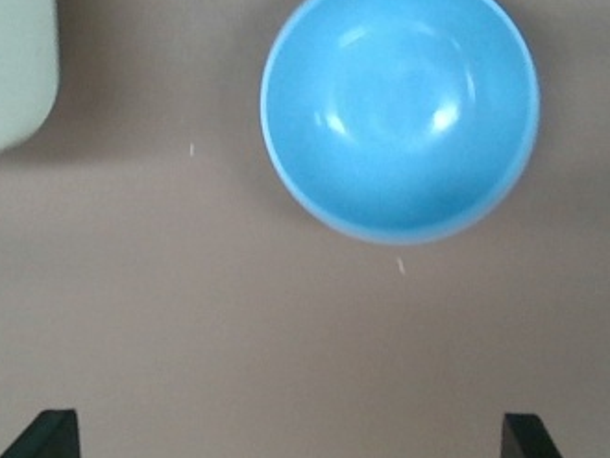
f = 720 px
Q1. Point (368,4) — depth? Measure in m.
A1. Around 0.351 meters.

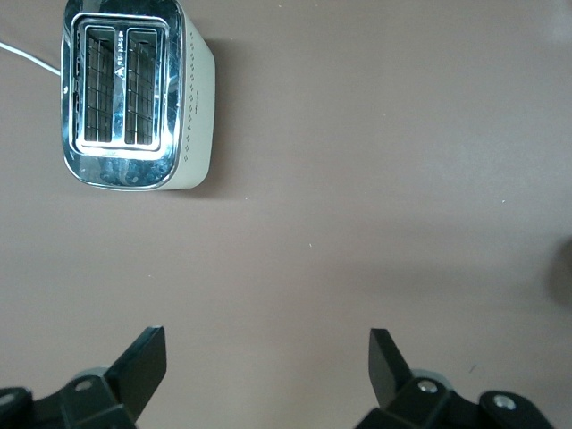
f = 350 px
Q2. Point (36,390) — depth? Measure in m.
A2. Around 0.649 meters.

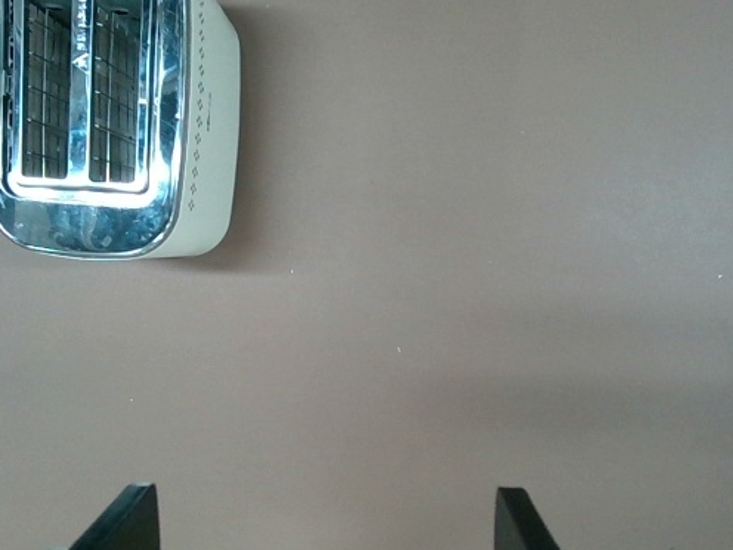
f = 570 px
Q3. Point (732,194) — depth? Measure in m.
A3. Around 0.590 meters.

